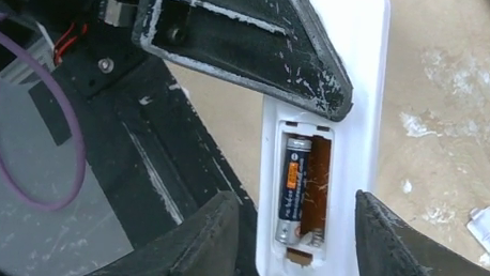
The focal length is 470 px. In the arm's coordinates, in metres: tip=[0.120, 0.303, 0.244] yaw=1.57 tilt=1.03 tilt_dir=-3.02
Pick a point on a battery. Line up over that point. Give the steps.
Battery: at (293, 178)
Spot straight below the gripper: (315, 206)
Gap right in the picture ≈ -0.009 m
Gap up in the picture ≈ 0.012 m
Picture right, in the arm's axes = (cos(yaw), sin(yaw)) = (cos(1.57), sin(1.57)) = (0.001, 1.000)
Picture up, in the arm's axes = (-sin(yaw), cos(yaw)) = (-1.000, 0.001)
Move = gap right * picture right + gap up * picture up = -0.009 * (0.001, 1.000) + 0.012 * (-1.000, 0.001) = (-0.012, -0.009) m
New position = tip + move = (0.120, 0.303) + (-0.012, -0.009) = (0.108, 0.294) m
Distance to move = sqrt((-0.012)^2 + (-0.009)^2) = 0.015 m
Lined up before the move (within 0.02 m)? 0.015 < 0.02, so yes
